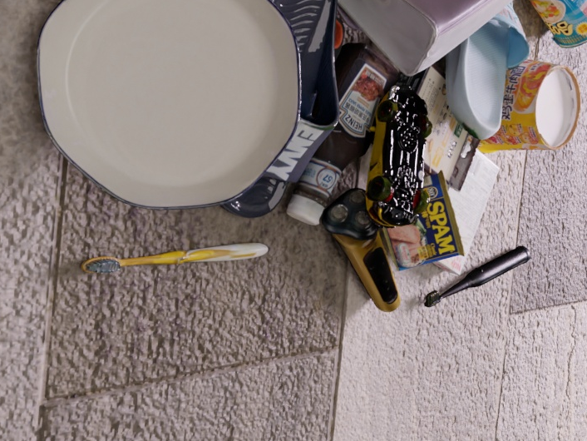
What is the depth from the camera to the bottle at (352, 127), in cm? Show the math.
Edge pixels: (375, 45), (300, 222)
True size parallel to the image plane ≈ 20.3 cm
Size in the image = √((375 − 300)² + (222 − 45)²) = 192 px
Focal length ≈ 760 px
Distance = focal length × true size ÷ size in the image = 760 × 20.3 ÷ 192 = 80.4 cm
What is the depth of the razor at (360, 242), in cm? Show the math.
Edge pixels: (341, 194), (388, 311)
True size parallel to the image plane ≈ 14.2 cm
Size in the image = √((388 − 341)² + (311 − 194)²) = 126 px
Distance = focal length × true size ÷ size in the image = 760 × 14.2 ÷ 126 = 85.7 cm
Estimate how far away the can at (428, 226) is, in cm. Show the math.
Edge pixels: (425, 175), (446, 258)
True size parallel to the image plane ≈ 9.9 cm
Size in the image = √((446 − 425)² + (258 − 175)²) = 86 px
Distance = focal length × true size ÷ size in the image = 760 × 9.9 ÷ 86 = 87.5 cm
